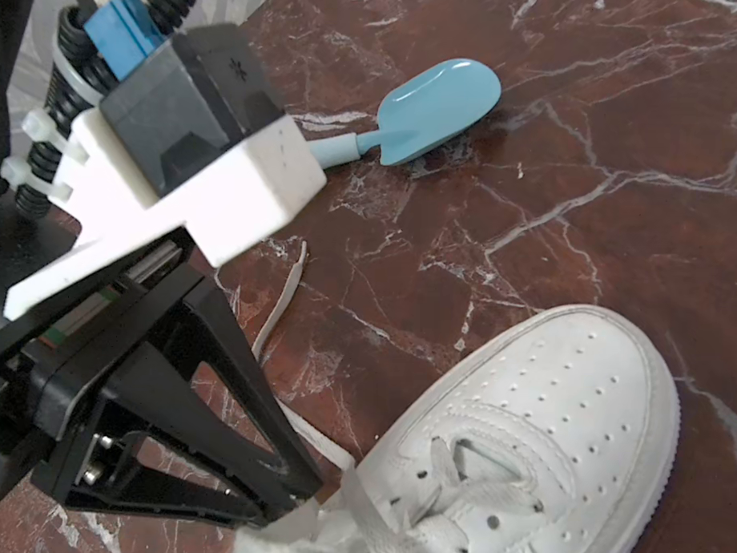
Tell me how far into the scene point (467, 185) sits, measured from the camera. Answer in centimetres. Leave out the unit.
34.3
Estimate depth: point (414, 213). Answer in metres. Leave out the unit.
0.348
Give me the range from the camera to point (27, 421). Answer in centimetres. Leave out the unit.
14.4
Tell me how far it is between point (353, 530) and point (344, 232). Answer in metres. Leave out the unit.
0.216
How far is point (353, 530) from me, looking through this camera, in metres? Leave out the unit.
0.174
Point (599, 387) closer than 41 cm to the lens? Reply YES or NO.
YES
